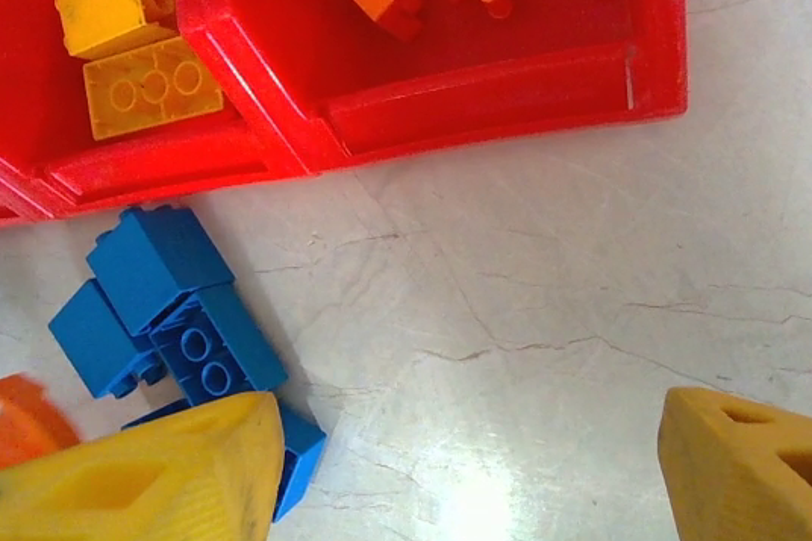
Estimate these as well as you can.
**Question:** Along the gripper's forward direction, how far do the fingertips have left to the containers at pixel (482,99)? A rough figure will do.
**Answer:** Roughly 10 centimetres ahead of the tips.

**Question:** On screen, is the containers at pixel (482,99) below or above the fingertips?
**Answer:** The containers at pixel (482,99) appears above the fingertips in the picture.

